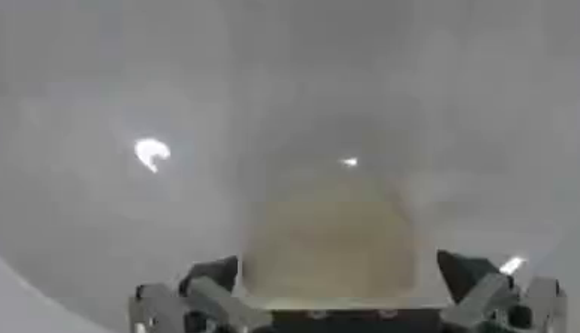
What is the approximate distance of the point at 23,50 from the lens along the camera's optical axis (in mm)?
192

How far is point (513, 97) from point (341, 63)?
8.6 centimetres

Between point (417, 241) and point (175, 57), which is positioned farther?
point (417, 241)

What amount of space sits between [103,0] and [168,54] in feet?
0.102

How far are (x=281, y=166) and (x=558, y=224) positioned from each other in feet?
0.490

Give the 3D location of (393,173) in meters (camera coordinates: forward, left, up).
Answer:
(0.232, -0.050, -0.003)

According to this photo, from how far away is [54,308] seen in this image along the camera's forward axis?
0.236m

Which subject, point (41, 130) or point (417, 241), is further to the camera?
point (417, 241)

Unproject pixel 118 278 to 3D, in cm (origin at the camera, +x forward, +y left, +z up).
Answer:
(23.1, 7.9, -5.2)

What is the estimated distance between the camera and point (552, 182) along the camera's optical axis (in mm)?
240

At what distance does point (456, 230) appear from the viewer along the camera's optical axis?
24.4cm

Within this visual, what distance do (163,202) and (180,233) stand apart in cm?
1.7

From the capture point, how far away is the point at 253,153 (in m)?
0.221

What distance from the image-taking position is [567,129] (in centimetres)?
23.2

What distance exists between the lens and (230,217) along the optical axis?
228 millimetres

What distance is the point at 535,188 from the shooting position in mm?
241

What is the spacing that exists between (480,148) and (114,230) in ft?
0.576

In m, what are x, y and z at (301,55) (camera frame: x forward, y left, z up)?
(0.209, -0.005, 0.048)

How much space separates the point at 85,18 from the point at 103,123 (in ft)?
0.140

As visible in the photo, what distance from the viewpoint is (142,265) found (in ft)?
0.759

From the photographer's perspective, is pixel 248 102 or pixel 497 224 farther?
pixel 497 224
